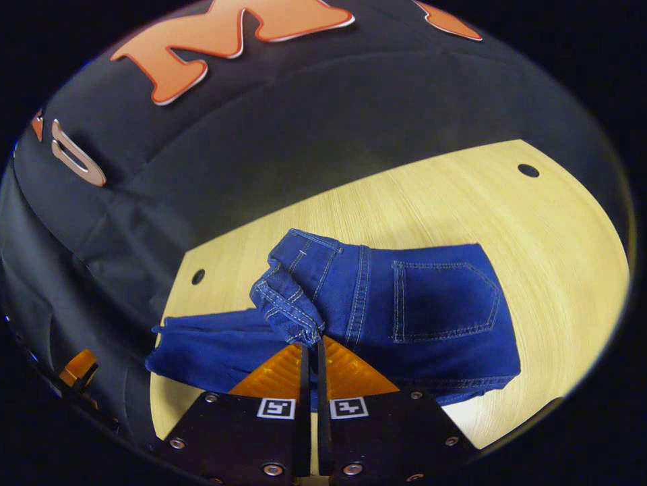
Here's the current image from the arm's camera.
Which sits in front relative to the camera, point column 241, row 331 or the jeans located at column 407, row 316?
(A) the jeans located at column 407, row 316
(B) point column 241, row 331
A
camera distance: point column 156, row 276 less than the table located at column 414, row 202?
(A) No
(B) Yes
A
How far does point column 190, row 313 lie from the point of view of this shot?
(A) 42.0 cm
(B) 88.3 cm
A
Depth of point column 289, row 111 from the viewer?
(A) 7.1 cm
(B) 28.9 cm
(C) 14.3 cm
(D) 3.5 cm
B
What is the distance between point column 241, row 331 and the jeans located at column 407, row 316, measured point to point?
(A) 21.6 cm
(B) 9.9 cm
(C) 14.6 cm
A
